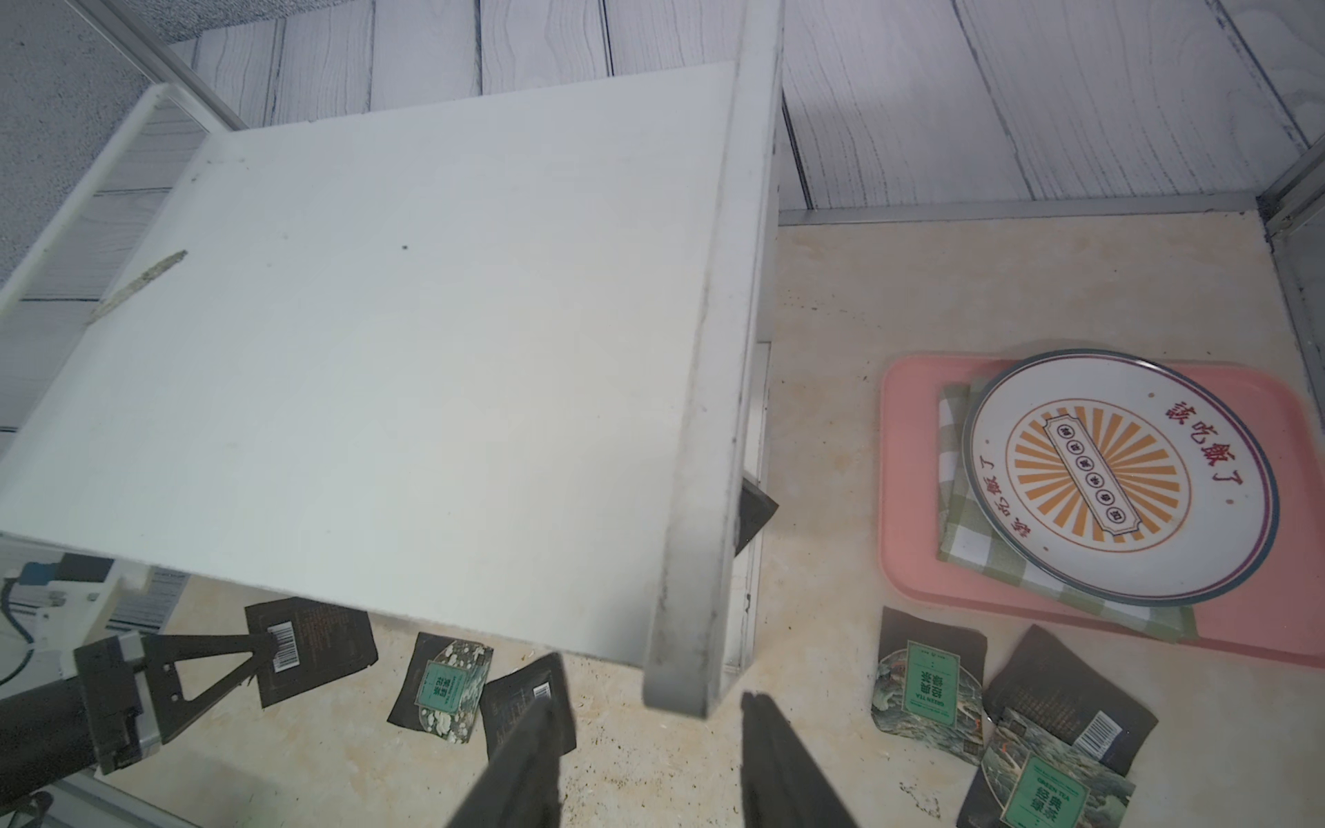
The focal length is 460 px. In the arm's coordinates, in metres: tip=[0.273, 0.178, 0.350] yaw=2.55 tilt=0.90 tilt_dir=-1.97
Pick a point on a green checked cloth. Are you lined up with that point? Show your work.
Green checked cloth: at (973, 544)
Where the gripper would land, going straight down: (656, 706)
Gap right in the image ≈ 0.187 m
Gap up in the image ≈ 0.091 m
Image right, in the arm's axes = (cos(yaw), sin(yaw)) = (cos(2.55), sin(2.55)) = (-0.830, 0.558)
Image up, in the arm's axes = (-sin(yaw), cos(yaw)) = (-0.558, -0.830)
Move = gap right × image right + gap up × image up = 0.187 × (-0.830, 0.558) + 0.091 × (-0.558, -0.830) = (-0.206, 0.029) m
Target = tip + move = (0.273, 0.178) + (-0.206, 0.029) = (0.067, 0.207) m
Distance to move = √((-0.206)² + 0.029²) = 0.208 m
Lined up (within 0.02 m)? 0.208 ≥ 0.02, so no
